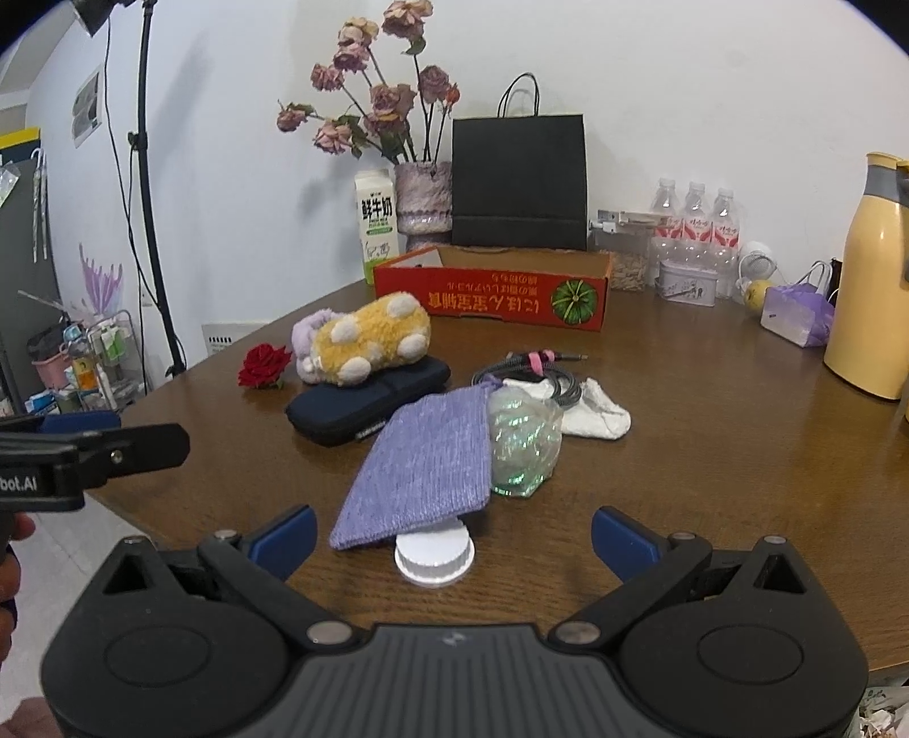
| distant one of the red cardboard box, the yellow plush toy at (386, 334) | The red cardboard box |
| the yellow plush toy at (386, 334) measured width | 0.049 metres |
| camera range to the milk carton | 0.740 metres |
